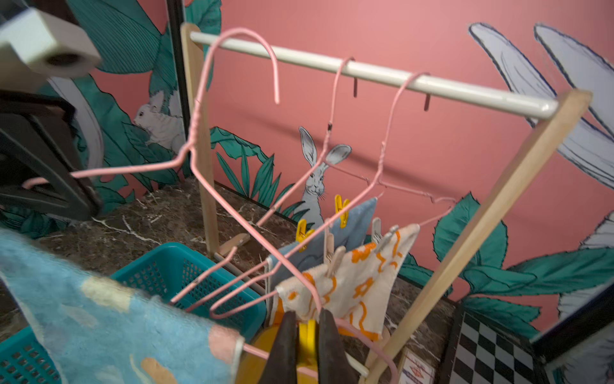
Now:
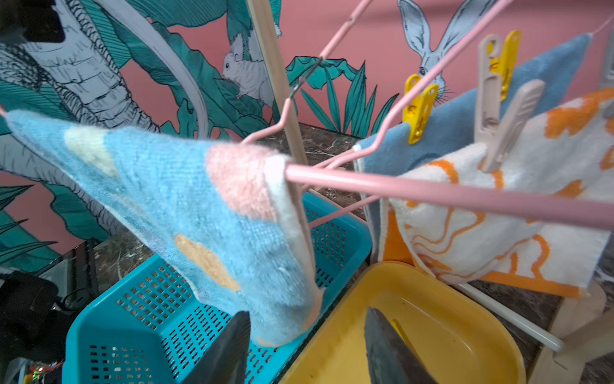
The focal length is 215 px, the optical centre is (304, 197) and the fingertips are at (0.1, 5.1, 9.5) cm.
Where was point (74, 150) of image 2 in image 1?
[82, 291]
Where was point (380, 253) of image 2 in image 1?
[271, 319]
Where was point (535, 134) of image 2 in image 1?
[348, 261]
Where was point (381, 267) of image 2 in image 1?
[271, 330]
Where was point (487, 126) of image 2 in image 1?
[328, 255]
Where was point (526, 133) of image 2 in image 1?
[344, 261]
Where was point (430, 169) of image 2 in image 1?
[302, 278]
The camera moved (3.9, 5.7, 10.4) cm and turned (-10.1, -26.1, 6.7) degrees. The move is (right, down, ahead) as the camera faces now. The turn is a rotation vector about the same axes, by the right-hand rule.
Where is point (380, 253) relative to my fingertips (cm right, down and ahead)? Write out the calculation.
In image 1: (271, 319)
Lens distortion: small, but non-square pixels can throw off triangulation
Estimated depth ≈ 26.6 cm
Right of the camera ≈ 9.5 cm
Down from the camera ≈ 6.4 cm
From the fingertips = (right, down, depth) − fingertips = (9.5, 6.4, 26.6) − (0.1, 5.1, 9.5) = (9.4, 1.3, 17.1) cm
Would closing now pinch that exact spot? no
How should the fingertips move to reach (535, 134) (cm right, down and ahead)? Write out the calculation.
In image 1: (348, 261)
Lens distortion: small, but non-square pixels can throw off triangulation
Estimated depth ≈ 14.2 cm
Right of the camera ≈ 15.3 cm
Down from the camera ≈ -3.9 cm
From the fingertips = (right, down, depth) − fingertips = (15.3, -3.9, 14.2) − (0.1, 5.1, 9.5) = (15.2, -9.0, 4.7) cm
Would closing now pinch that exact spot? no
